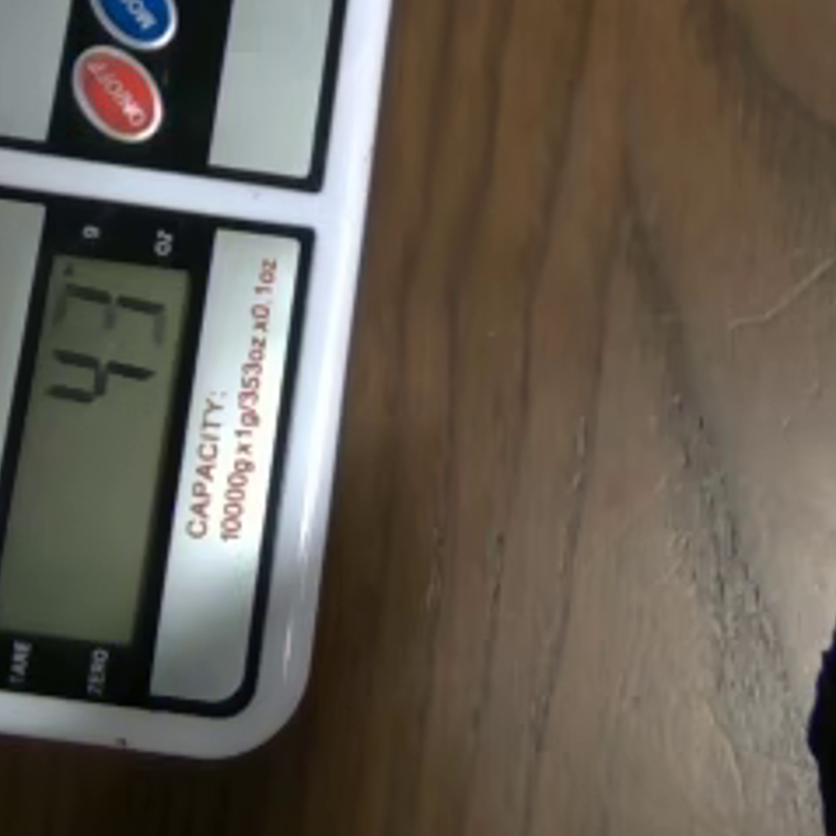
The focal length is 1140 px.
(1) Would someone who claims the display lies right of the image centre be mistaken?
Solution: yes
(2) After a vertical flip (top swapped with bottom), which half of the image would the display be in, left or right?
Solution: left
